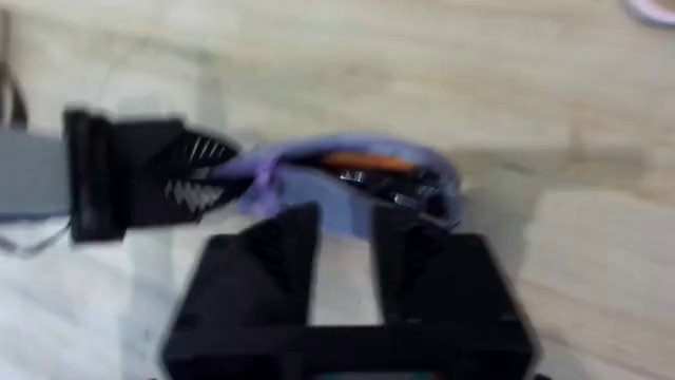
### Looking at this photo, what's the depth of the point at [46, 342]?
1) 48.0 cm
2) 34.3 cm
1) 48.0 cm

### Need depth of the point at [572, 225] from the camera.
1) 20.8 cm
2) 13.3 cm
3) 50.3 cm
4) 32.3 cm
4) 32.3 cm

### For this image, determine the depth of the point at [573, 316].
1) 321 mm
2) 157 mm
1) 321 mm

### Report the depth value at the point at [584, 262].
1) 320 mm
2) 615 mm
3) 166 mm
1) 320 mm

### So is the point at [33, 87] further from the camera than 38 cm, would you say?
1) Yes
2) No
1) Yes

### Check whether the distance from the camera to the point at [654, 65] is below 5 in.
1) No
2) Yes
1) No

